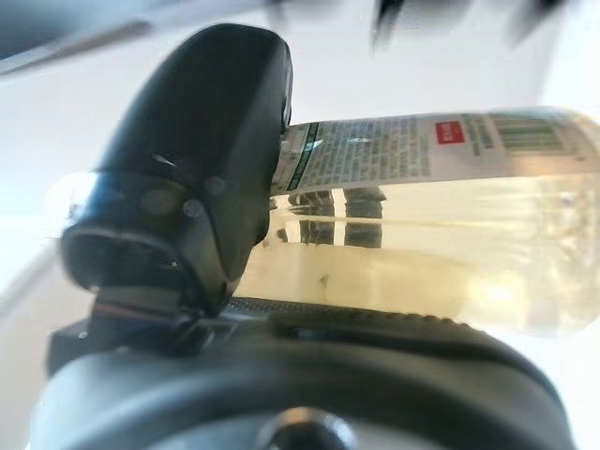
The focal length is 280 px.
Is pixel (447, 106) less than 0.16m out from the lens?
no

